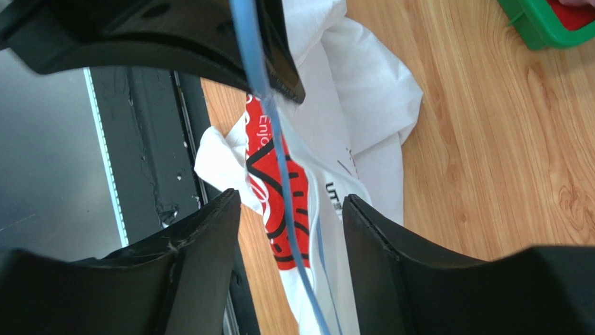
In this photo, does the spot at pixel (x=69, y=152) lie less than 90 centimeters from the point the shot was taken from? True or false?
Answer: True
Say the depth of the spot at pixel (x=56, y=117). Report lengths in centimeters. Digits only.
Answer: 42.9
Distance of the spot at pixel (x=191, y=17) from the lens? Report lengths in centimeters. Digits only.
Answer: 8.6
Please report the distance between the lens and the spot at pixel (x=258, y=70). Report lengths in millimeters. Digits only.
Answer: 129
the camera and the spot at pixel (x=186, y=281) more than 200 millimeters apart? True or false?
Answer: False
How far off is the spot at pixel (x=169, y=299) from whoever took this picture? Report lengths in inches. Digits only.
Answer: 2.7
